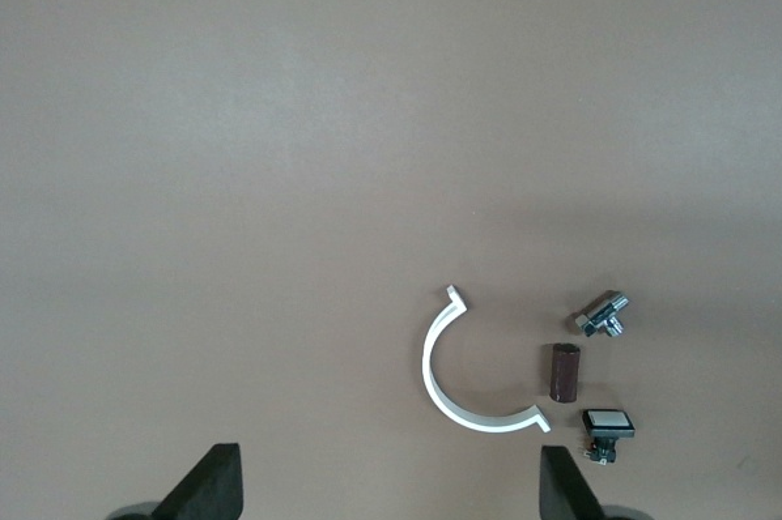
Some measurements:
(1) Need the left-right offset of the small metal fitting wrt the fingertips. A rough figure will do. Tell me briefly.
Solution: It's 202 mm to the right.
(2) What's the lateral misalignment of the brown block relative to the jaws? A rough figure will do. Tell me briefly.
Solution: Something like 166 mm to the right.
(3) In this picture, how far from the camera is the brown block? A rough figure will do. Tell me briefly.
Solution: Depth: 554 mm.
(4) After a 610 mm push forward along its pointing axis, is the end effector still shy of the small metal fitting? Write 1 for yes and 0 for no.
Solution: 0
